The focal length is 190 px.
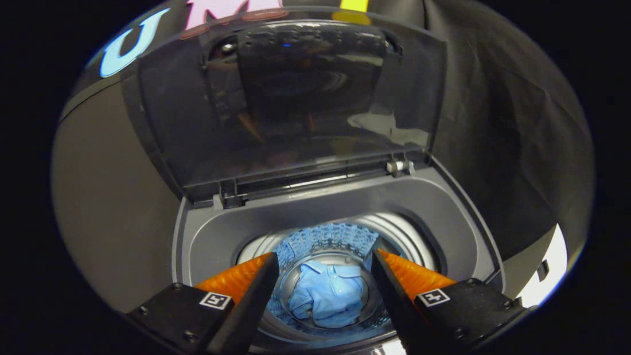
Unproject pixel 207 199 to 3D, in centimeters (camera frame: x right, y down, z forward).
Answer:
(-16.0, 3.6, 24.3)

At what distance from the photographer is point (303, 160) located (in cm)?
24.5

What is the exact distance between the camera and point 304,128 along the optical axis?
0.711 ft

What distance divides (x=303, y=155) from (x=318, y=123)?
2.07 inches

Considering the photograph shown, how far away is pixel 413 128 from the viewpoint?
238 millimetres

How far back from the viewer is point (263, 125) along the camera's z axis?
20.3cm

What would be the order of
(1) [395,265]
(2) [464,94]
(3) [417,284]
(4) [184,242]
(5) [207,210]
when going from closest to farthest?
(3) [417,284], (1) [395,265], (4) [184,242], (5) [207,210], (2) [464,94]

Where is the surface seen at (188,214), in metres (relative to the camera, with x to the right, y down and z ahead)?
(-0.183, 0.058, 0.220)

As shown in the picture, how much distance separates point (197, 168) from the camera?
0.721 ft

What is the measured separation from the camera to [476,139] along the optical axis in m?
0.482

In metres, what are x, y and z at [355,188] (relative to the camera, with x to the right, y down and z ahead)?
(0.048, 0.015, 0.223)

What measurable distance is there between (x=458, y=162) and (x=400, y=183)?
587 millimetres

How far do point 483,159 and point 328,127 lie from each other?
0.640m

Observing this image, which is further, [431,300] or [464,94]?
[464,94]

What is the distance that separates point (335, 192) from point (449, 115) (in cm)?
66.5

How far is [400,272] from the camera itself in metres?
0.101

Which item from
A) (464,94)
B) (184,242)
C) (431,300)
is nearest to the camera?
(431,300)

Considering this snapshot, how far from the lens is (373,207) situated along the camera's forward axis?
24.9 cm

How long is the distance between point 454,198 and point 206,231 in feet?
1.046

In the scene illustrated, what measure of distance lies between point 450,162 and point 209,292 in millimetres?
832

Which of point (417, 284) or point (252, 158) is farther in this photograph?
point (252, 158)

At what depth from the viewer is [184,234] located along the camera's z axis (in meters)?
0.191

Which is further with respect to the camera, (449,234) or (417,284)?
(449,234)
